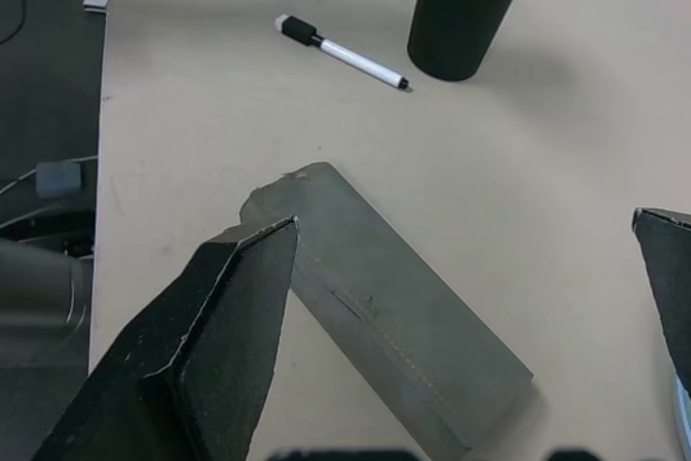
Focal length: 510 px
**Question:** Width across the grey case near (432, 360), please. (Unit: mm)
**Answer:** 54 mm

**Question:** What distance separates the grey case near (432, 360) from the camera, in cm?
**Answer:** 21.1 cm or so.

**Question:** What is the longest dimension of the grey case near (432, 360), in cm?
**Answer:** Somewhere around 14.6 cm.

